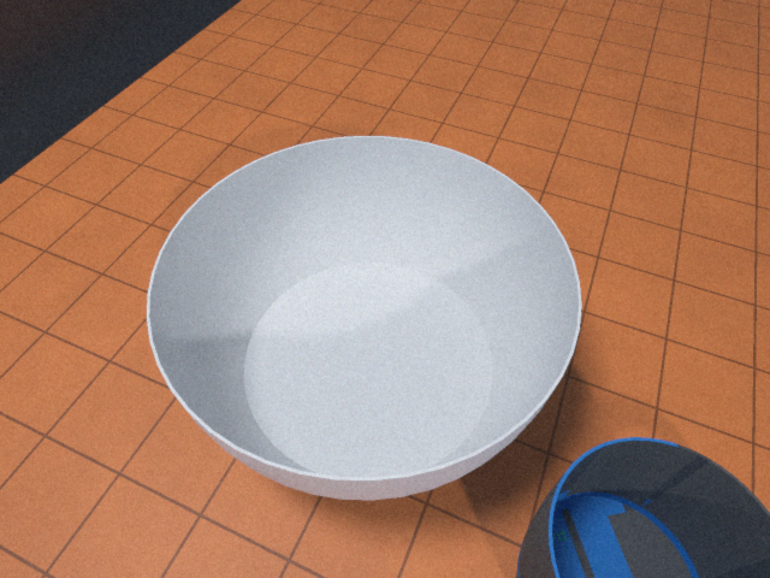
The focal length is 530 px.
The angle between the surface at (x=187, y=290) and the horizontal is 80 degrees.
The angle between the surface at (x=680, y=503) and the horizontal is 87 degrees.
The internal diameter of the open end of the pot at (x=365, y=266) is 18 cm.
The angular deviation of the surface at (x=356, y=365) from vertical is 90 degrees.
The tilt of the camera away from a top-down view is 37 degrees.
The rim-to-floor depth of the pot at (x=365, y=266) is 8 cm.
